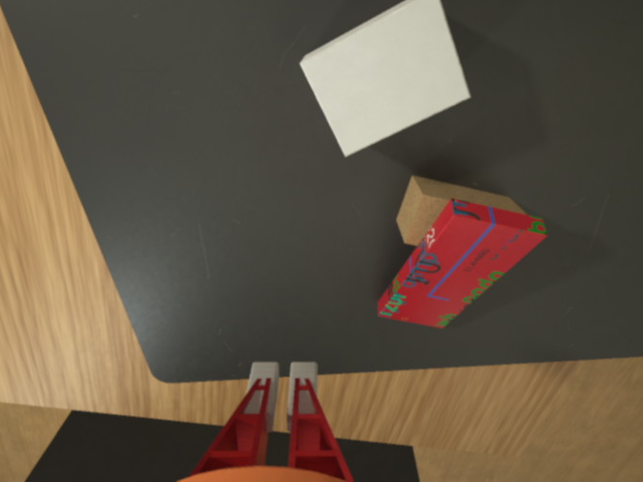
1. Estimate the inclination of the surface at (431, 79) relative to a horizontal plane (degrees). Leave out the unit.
0
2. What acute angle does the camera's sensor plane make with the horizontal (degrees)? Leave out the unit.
30
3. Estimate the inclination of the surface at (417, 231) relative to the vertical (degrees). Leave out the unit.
90
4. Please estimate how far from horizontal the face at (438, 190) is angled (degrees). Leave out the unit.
90
